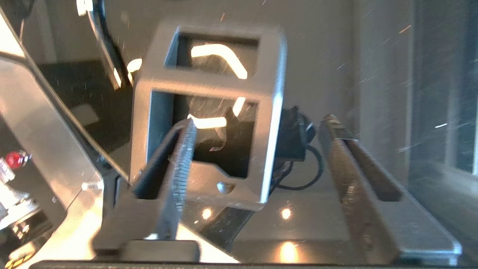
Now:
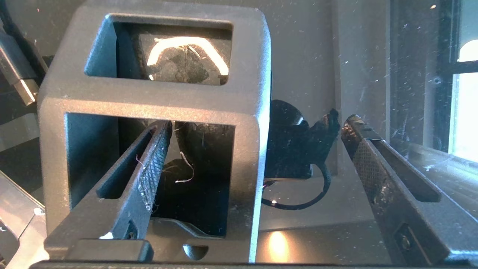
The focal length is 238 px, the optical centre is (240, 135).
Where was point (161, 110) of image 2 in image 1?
[210, 92]
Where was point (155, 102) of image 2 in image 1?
[208, 86]
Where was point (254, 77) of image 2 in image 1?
[271, 73]
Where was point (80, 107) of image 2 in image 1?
[160, 87]
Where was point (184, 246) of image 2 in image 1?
[218, 184]
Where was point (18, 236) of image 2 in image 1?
[66, 206]
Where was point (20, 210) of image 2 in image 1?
[71, 185]
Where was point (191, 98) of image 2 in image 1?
[231, 84]
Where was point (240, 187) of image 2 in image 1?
[258, 144]
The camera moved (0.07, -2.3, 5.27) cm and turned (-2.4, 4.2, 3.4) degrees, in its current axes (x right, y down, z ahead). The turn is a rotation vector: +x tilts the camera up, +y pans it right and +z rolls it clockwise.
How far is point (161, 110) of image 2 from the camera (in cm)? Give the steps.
Same point in image 1: (210, 92)
Lens distortion: small
Without the rotation = (210, 92) rotated by (2.4, -4.2, -3.4) degrees = (189, 83)
Shift in x = 189 − 161 = 28 px
Pixels from centre = 189 − 240 = -51 px
Depth = (focal length × move right − pixels from centre × move ahead) ÷ shift = (238 × 0.07 − (-51) × 5.27) ÷ 28 = (16.66 − (-268.77)) ÷ 28 = 285.43 ÷ 28 = 10.2 cm
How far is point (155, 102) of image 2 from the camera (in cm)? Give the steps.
Same point in image 1: (208, 86)
Lens distortion: small
Without the rotation = (208, 86) rotated by (2.4, -4.2, -3.4) degrees = (186, 77)
Shift in x = 186 − 155 = 31 px
Pixels from centre = 186 − 240 = -54 px
Depth = (focal length × move right − pixels from centre × move ahead) ÷ shift = (238 × 0.07 − (-54) × 5.27) ÷ 31 = (16.66 − (-284.58)) ÷ 31 = 301.24 ÷ 31 = 9.7 cm
